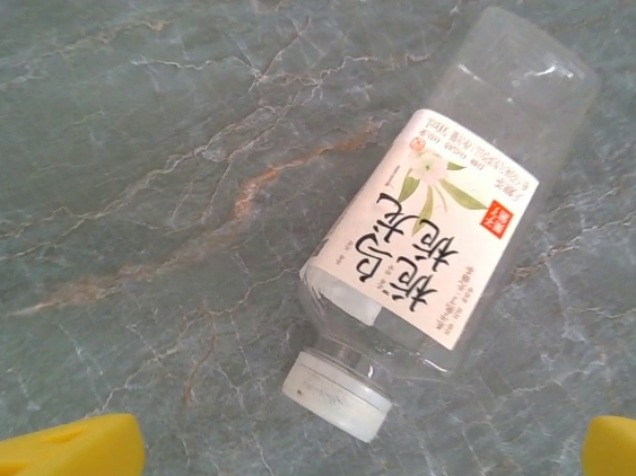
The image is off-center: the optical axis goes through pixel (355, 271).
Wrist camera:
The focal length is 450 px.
where is the paper label relative to the camera? answer as x, y, z in m, using x right, y down, z forward.
Answer: (0.024, -0.012, 0.164)
where is the larger white-labelled bottle relative to the camera? answer as x, y, z in m, using x right, y down, z forward.
Answer: (0.020, -0.001, 0.161)
